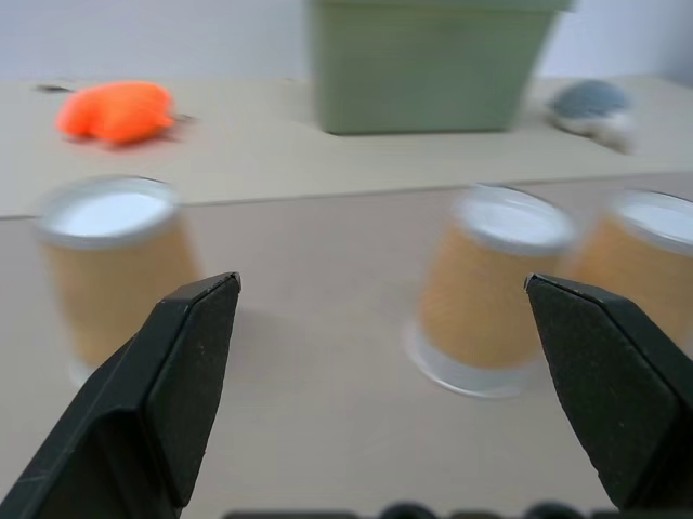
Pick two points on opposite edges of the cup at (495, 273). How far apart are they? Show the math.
Actual span ≈ 10.4 cm
Edges: (459, 392), (520, 191)
Span in the image = √((520 - 459)² + (392 - 191)²) = 210 px
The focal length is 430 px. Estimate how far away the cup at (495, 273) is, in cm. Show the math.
Depth = focal length · actual span / span in the image = 430 · 10.4 / 210 = 21.3 cm
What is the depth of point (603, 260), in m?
0.203
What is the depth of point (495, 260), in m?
0.176
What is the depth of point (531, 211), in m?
0.195
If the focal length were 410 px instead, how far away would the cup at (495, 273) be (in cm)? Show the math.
Depth = focal length · actual span / span in the image = 410 · 10.4 / 210 = 20.3 cm
